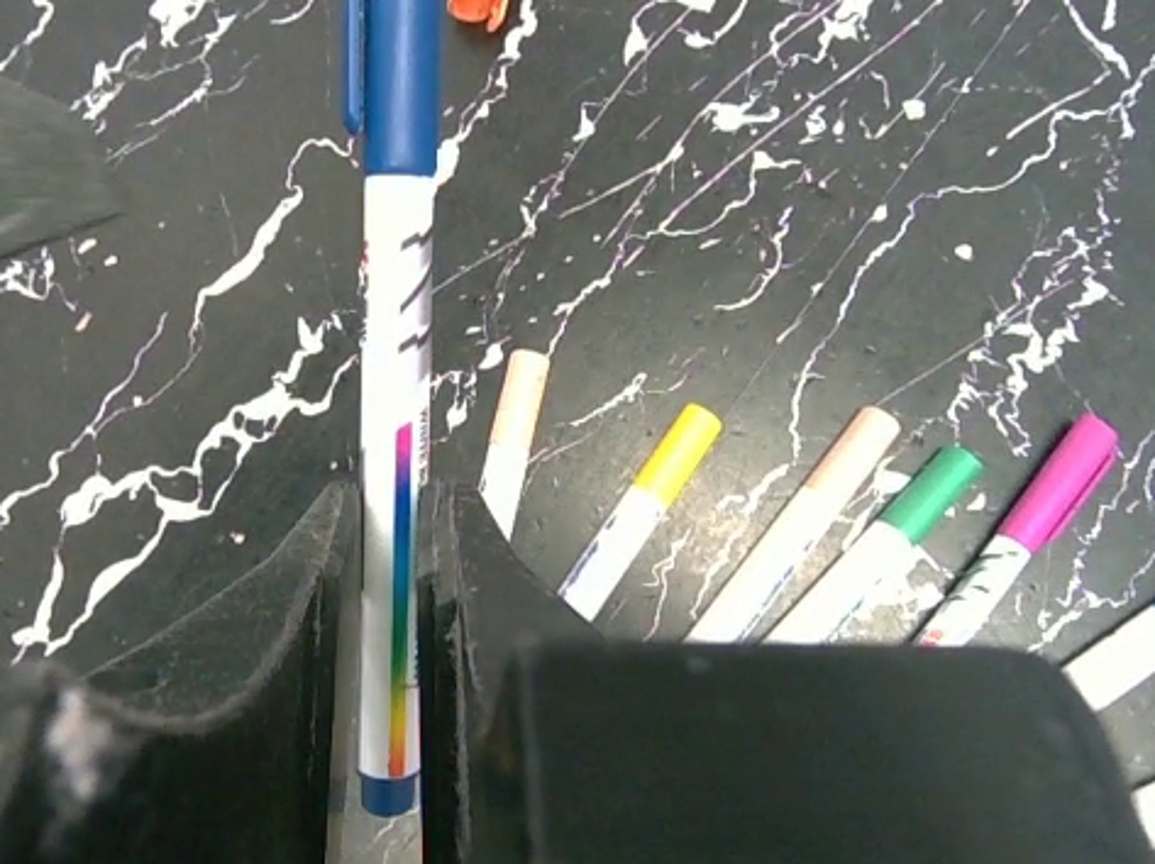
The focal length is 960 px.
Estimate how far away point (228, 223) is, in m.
0.34
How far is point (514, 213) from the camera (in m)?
0.32
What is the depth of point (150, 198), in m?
0.34
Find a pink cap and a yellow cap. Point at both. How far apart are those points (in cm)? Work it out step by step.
Pink cap: at (1085, 455), depth ≈ 26.1 cm
Yellow cap: at (694, 430), depth ≈ 28.4 cm
Offset in the image plane ≈ 10.2 cm
Depth offset = 28.4 - 26.1 = 2.3 cm
Total distance = sqrt(offset in the image plane^2 + depth offset^2) = sqrt(10.2^2 + 2.3^2) = 10.5 cm
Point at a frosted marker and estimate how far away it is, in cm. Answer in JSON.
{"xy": [611, 552], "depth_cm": 28.1}
